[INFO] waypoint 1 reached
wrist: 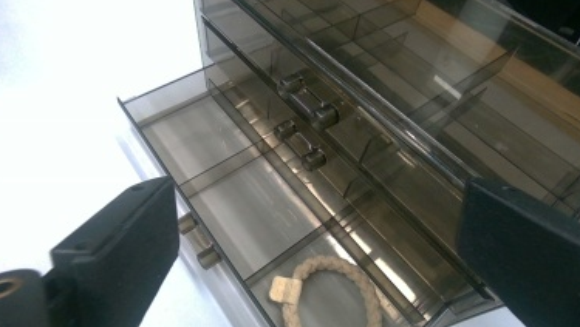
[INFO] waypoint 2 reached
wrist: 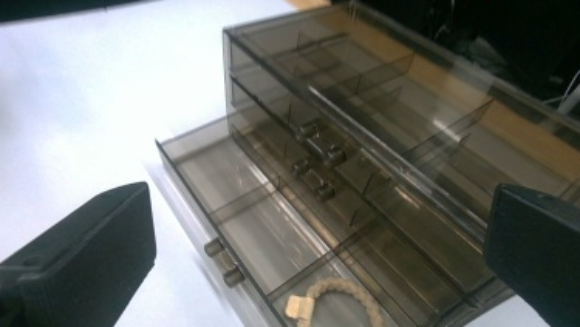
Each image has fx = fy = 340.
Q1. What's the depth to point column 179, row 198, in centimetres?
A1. Maybe 26.7 centimetres.

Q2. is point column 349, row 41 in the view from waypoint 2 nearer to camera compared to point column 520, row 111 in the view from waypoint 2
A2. No.

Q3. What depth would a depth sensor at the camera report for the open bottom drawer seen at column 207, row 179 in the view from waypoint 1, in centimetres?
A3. Roughly 22.8 centimetres from the viewpoint.

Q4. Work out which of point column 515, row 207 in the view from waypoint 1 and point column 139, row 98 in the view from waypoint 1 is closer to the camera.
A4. Point column 515, row 207 in the view from waypoint 1 is closer to the camera.

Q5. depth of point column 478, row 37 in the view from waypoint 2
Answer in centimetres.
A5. 191.8 centimetres, roughly.

